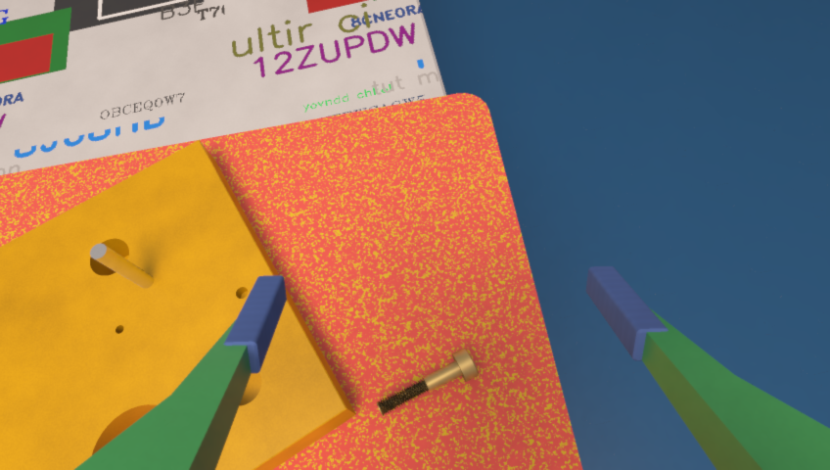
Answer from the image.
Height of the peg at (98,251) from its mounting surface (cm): 4
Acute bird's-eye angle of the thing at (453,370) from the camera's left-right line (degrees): 26
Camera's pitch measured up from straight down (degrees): 25
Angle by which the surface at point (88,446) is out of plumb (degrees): 88
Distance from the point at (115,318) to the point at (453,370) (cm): 18
